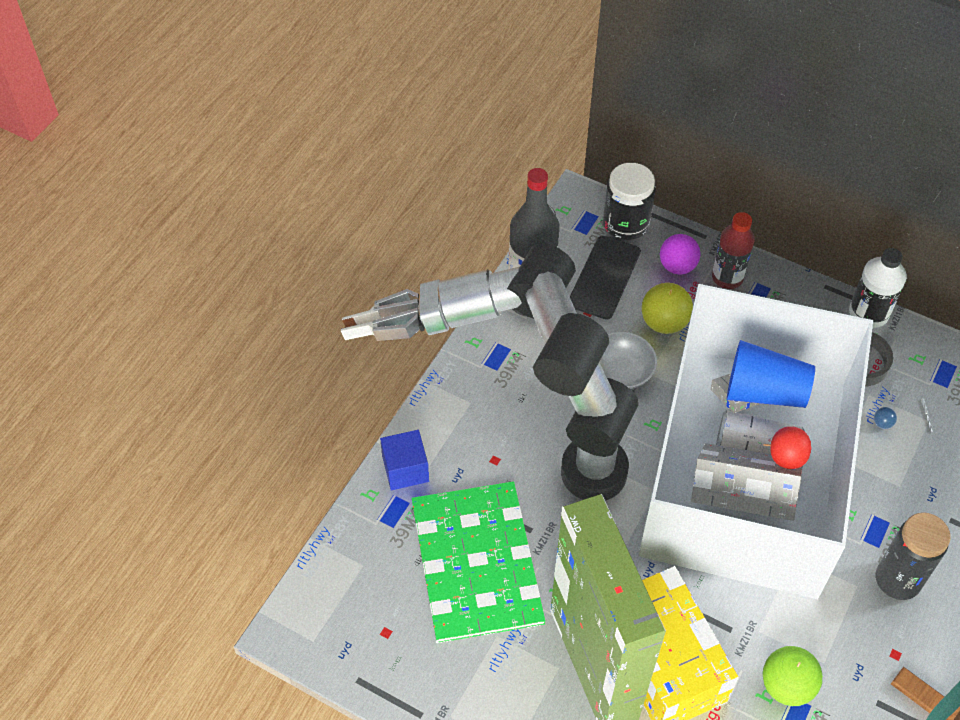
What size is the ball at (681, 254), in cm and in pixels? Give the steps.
Physical span: about 6.5 cm
Opposite edges: (660, 254), (700, 254)
Span in pixels = 700 - 660 = 40 px
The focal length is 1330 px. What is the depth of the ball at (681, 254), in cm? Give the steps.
Depth = focal length * physical span / span in pixels = 1330 * 6.5 / 40 = 216.1 cm
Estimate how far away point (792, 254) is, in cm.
239.5
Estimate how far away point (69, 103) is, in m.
3.345
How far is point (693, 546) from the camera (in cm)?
186.8
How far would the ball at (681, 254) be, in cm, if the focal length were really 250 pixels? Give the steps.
Depth = focal length * physical span / span in pixels = 250 * 6.5 / 40 = 40.6 cm
